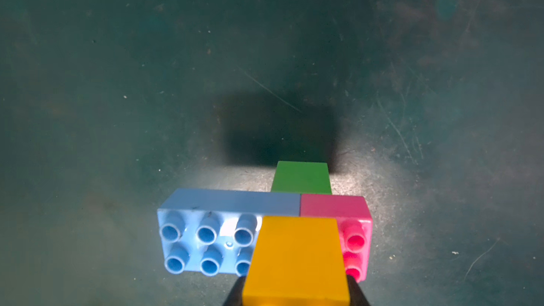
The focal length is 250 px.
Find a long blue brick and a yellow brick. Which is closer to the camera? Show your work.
Long blue brick: at (210, 221), depth: about 10.5 cm
Yellow brick: at (296, 298), depth: about 6.9 cm
Comparison: 6.9 < 10.5
Closer to the camera: yellow brick
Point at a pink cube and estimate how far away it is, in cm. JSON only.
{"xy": [346, 209], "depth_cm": 10.8}
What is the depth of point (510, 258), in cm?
17.2
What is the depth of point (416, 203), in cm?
16.1
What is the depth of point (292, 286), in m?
0.072
